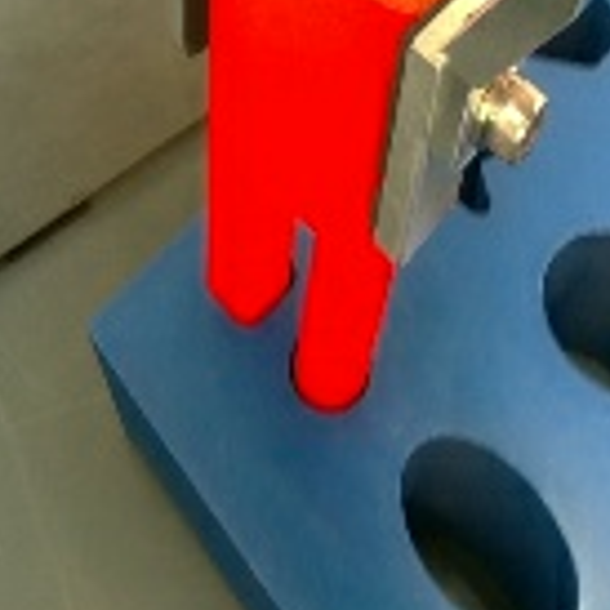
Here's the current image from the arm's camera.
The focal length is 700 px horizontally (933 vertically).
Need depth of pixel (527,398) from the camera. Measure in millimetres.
approximately 187 millimetres

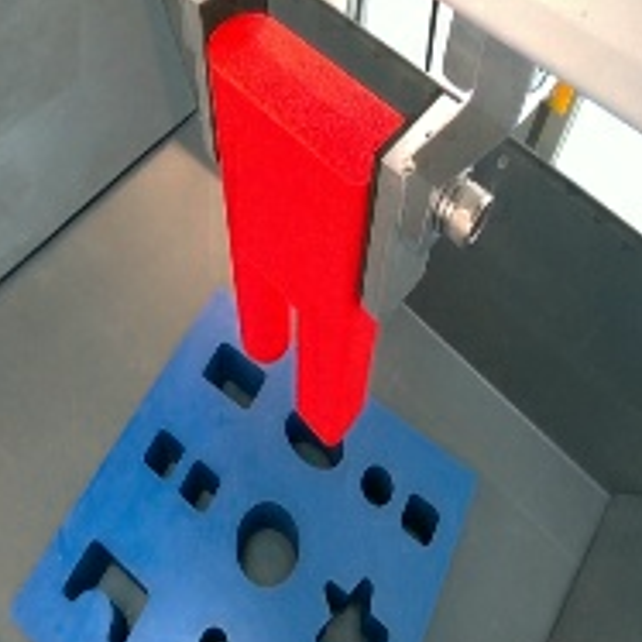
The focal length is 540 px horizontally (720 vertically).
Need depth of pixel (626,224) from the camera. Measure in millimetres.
approximately 368 millimetres

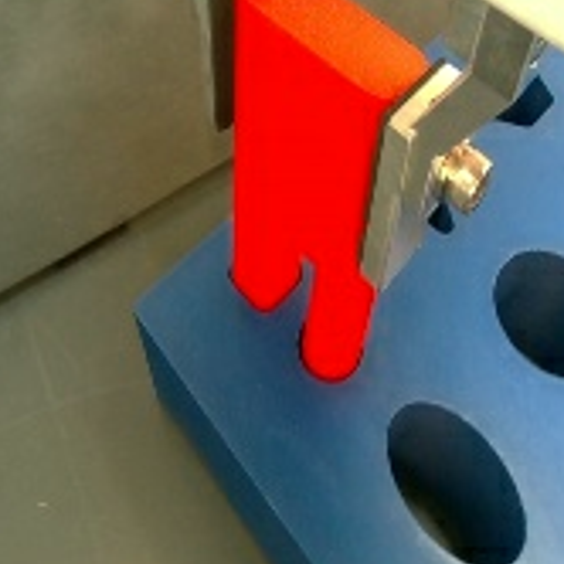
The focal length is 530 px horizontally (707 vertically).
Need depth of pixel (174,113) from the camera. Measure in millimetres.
approximately 278 millimetres

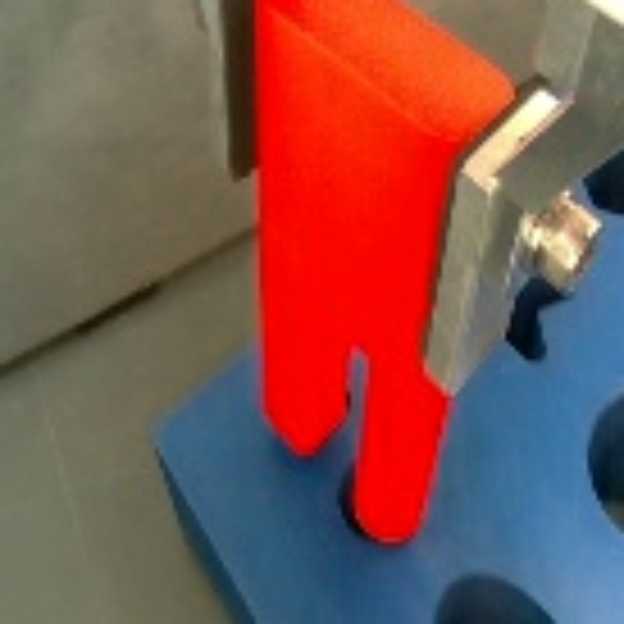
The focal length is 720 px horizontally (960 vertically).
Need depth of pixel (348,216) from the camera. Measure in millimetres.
approximately 143 millimetres

